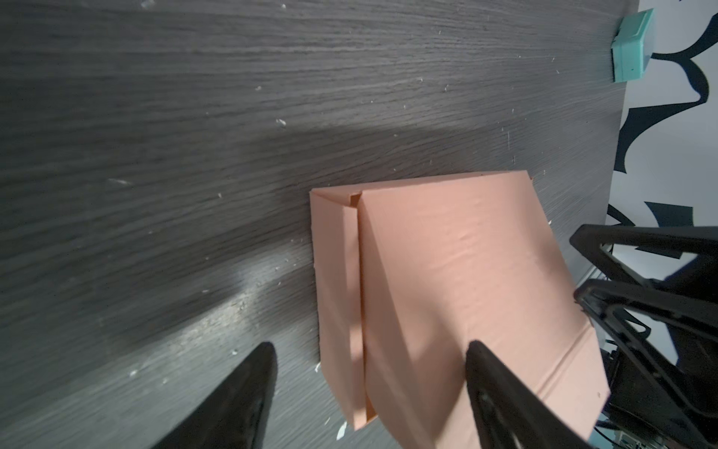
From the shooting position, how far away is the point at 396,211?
0.102 metres

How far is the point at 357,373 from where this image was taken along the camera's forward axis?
113mm

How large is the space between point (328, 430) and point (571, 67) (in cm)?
40.2

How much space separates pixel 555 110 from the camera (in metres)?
0.276

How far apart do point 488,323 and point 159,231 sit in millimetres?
140

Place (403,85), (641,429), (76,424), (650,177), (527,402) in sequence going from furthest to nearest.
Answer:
(650,177)
(641,429)
(403,85)
(76,424)
(527,402)

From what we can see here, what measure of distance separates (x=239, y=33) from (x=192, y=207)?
0.068m

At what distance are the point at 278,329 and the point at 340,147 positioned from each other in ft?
0.314

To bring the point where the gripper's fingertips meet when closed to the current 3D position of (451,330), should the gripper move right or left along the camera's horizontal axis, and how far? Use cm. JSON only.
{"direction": "right", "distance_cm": 3.3}

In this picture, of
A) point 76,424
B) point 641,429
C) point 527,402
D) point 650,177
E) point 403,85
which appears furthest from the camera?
point 650,177

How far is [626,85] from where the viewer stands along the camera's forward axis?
1.505 ft

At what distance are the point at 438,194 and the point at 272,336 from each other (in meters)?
0.108

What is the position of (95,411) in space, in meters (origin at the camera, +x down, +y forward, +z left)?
(0.069, 0.094, 0.102)

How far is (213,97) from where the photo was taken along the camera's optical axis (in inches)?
3.89

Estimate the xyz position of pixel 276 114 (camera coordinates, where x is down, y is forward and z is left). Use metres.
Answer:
(-0.042, 0.113, 0.041)

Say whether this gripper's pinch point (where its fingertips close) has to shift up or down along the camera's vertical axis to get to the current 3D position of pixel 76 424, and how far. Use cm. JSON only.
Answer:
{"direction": "down", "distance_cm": 2.1}

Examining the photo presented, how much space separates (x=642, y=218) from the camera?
495 millimetres

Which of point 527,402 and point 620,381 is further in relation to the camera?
point 620,381

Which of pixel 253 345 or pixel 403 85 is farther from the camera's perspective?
pixel 403 85

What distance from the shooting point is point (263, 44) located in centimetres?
10.5

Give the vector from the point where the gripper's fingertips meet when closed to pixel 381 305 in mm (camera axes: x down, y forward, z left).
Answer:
(-18, 2, -6)

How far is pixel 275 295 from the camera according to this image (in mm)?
127

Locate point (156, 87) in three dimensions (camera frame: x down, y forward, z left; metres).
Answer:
(-0.042, 0.089, 0.075)

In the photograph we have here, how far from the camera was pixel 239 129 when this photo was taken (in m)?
0.106

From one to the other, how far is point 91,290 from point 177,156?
5.2 cm

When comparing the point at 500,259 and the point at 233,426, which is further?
the point at 500,259

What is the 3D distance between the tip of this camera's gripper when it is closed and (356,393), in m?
0.032
